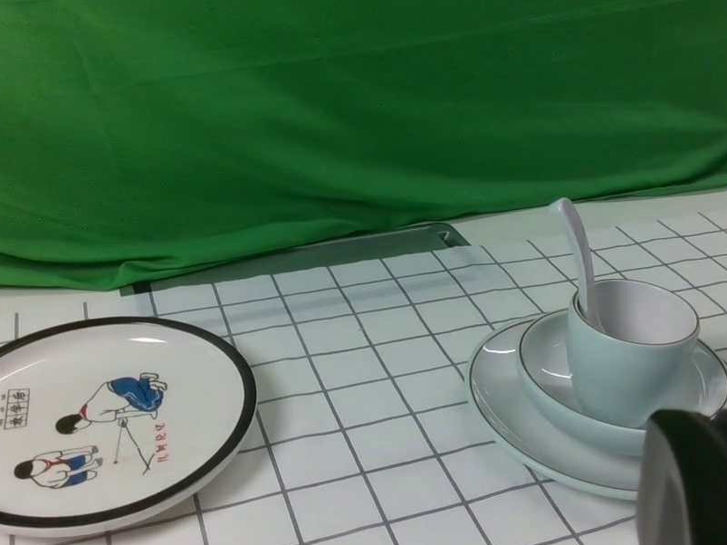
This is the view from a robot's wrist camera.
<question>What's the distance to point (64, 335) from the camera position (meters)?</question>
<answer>0.565 meters.</answer>
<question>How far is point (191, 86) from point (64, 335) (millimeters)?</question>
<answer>214 millimeters.</answer>
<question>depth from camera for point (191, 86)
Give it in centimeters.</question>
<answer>64.2 centimeters.</answer>
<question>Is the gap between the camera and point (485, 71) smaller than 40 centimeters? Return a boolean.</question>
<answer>False</answer>
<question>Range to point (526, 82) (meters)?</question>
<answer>0.749 meters.</answer>
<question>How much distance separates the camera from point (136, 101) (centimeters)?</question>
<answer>63.2 centimeters.</answer>
